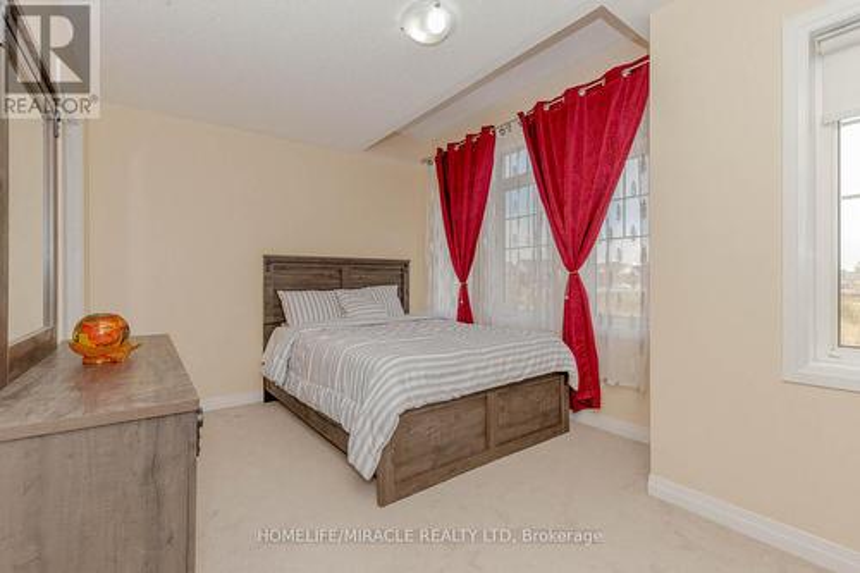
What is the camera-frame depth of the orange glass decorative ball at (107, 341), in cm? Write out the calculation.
Opposite edges: (69, 345), (138, 345)
Physical size across the view ≈ 22.1 cm
Size in the image = 138 − 69 = 69 px
Focal length ≈ 420 px
Depth = focal length × physical size ÷ size in the image = 420 × 22.1 ÷ 69 = 134.5 cm
